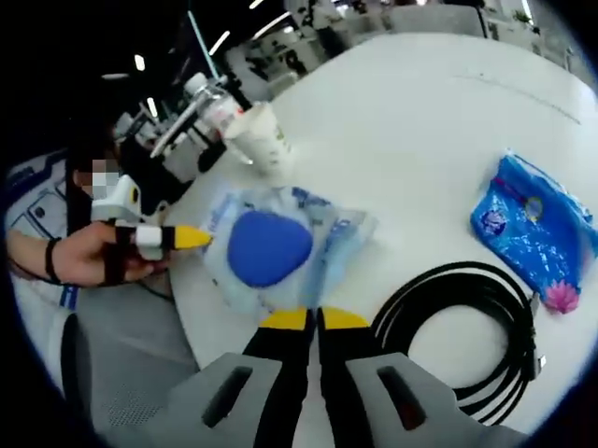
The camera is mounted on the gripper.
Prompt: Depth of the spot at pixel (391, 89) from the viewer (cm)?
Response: Maybe 25.7 centimetres.

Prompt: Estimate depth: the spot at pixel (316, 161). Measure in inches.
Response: The spot at pixel (316, 161) sits about 9.2 inches away.

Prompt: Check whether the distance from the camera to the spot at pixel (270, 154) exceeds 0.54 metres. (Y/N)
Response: N.

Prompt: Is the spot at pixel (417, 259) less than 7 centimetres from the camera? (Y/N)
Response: N.

